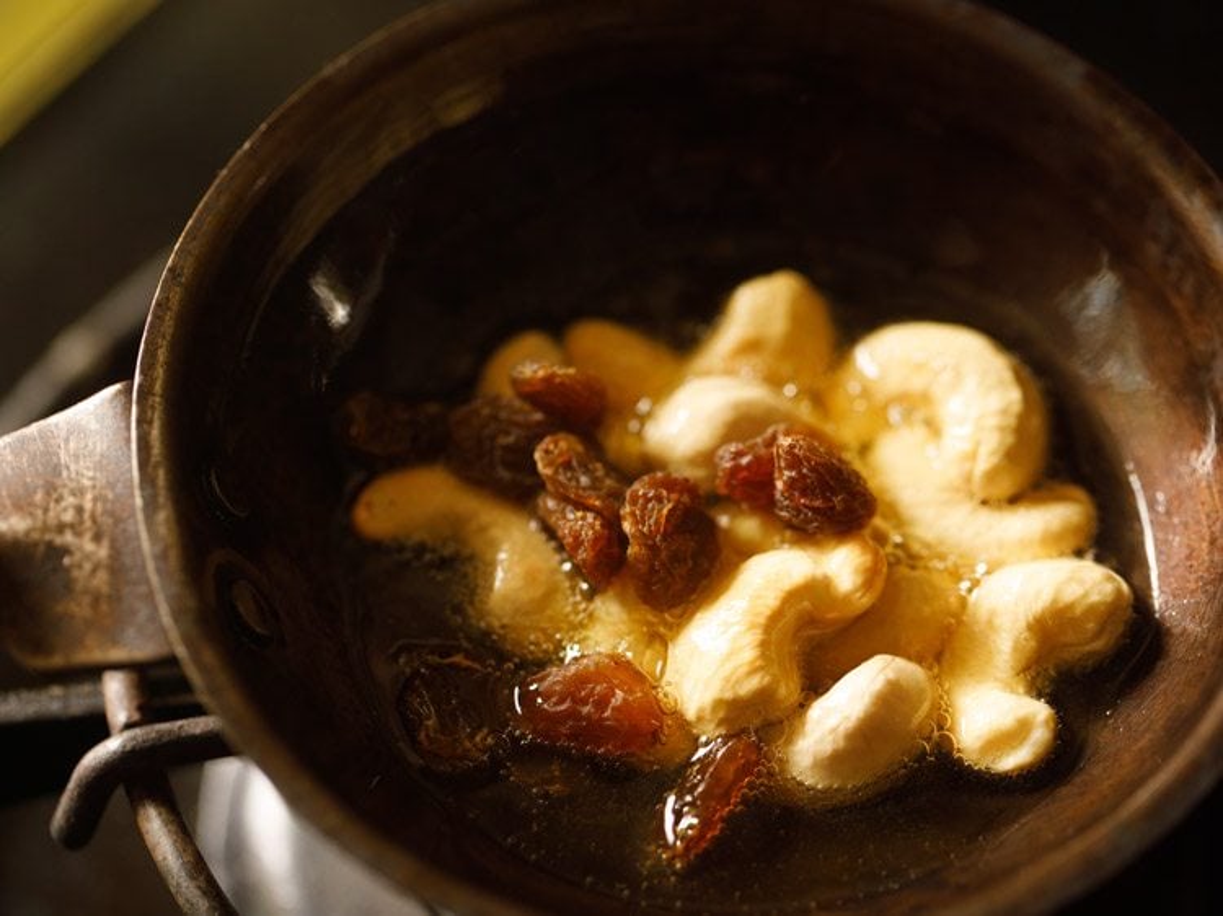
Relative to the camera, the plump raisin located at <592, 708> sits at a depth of 18.7 centimeters.
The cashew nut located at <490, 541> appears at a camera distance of 20.1 centimeters.
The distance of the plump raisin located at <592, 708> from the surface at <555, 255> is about 5.8 centimeters.
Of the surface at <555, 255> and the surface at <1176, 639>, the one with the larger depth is the surface at <555, 255>.
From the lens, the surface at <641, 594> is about 19.5 centimeters away.
